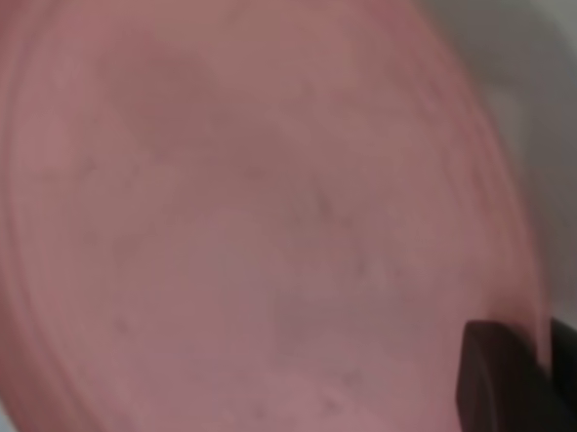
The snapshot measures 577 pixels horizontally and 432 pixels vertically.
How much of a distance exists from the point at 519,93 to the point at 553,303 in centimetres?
5.0

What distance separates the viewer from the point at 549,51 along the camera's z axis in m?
0.139

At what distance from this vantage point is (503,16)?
0.145 m

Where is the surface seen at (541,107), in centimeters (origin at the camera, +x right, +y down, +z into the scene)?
(5.9, -2.5, 14.1)

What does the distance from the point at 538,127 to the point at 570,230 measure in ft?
0.083

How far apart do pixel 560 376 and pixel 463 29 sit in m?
0.086

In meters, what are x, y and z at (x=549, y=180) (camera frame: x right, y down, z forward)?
(0.061, -0.008, 0.141)

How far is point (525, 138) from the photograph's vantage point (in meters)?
0.144

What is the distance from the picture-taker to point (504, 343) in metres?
0.113

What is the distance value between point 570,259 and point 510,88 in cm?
4.3

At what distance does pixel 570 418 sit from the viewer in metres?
0.091

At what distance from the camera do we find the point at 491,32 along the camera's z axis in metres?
0.147

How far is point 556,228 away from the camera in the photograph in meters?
0.140

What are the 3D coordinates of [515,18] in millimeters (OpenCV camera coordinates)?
(54, -47, 144)

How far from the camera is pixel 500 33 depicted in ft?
0.479

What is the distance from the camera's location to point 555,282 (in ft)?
0.459
